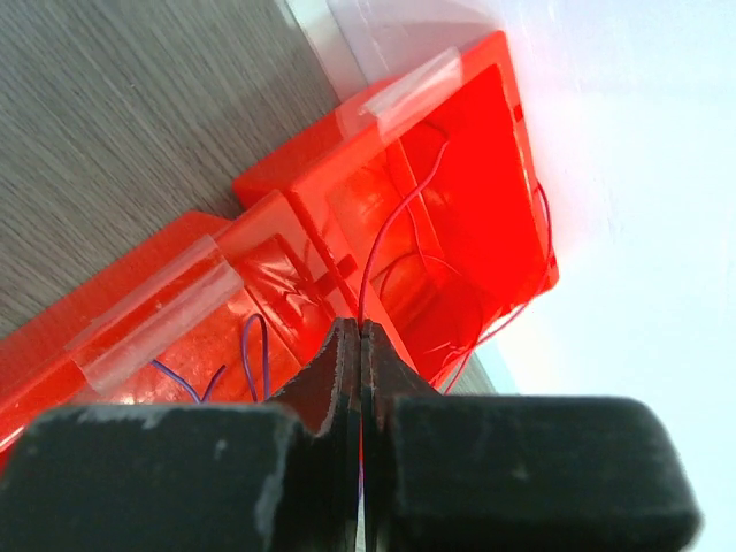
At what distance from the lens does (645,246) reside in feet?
0.72

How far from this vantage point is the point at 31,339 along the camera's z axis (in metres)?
0.15

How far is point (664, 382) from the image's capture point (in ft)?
0.94

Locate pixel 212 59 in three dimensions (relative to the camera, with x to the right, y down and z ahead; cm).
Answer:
(-6.6, -9.3, 18.9)

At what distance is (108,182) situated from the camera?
0.17 metres

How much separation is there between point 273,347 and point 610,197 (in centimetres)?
18.0

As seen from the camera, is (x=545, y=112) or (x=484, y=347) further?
(x=484, y=347)

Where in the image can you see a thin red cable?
(383, 234)

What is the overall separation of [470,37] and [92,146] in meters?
0.16

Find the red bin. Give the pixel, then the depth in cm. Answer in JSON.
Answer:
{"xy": [484, 104], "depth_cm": 20.1}

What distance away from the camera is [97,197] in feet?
0.57

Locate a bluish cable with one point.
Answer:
[266, 355]

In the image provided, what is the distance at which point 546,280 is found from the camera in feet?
0.84

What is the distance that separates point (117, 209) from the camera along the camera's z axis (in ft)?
0.59

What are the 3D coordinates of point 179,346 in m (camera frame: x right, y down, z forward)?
(-0.086, 0.031, 0.203)

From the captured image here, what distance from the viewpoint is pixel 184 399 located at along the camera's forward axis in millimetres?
210

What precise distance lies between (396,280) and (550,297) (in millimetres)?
106

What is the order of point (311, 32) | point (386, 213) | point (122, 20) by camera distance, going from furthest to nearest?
point (386, 213), point (311, 32), point (122, 20)

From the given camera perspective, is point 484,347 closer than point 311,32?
No
